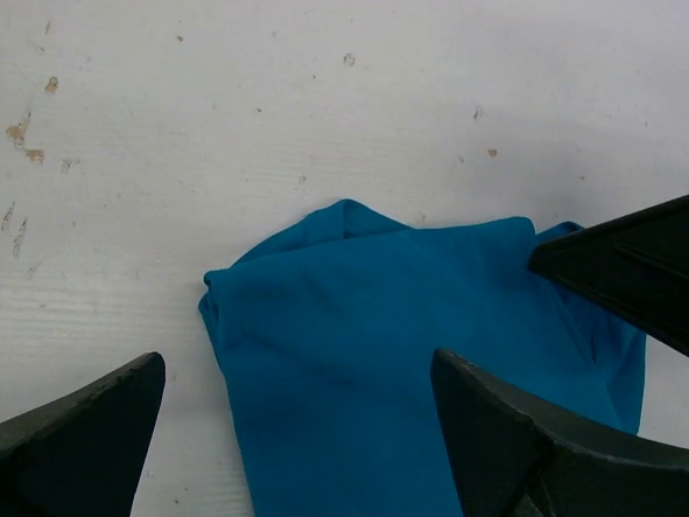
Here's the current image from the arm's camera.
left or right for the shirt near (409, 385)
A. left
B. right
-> B. right
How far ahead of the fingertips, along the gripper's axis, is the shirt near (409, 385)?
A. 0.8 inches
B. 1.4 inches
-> B. 1.4 inches
